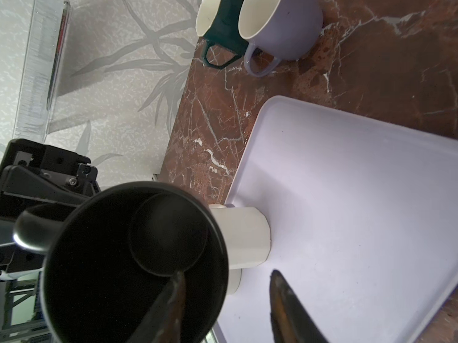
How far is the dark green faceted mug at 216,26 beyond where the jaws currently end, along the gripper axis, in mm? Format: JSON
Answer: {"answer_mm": 313}
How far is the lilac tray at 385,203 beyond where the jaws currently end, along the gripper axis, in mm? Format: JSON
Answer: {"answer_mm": 99}
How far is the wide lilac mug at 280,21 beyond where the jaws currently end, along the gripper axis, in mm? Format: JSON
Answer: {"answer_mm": 233}
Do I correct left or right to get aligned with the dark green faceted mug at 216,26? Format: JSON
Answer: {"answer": "left"}
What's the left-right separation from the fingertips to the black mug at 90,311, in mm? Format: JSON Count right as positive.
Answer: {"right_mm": -66}
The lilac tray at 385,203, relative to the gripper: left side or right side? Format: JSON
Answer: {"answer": "right"}
